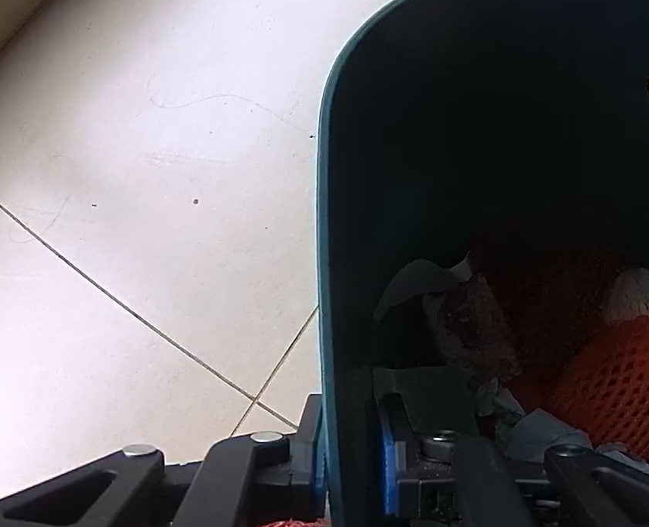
farther of the point at (167, 20) and the point at (201, 196) = point at (167, 20)
farther of the point at (198, 191) and the point at (469, 302) = point at (198, 191)
farther of the point at (53, 430) and the point at (22, 128) = point at (22, 128)
the point at (523, 73) depth (from camera) (m) = 0.203
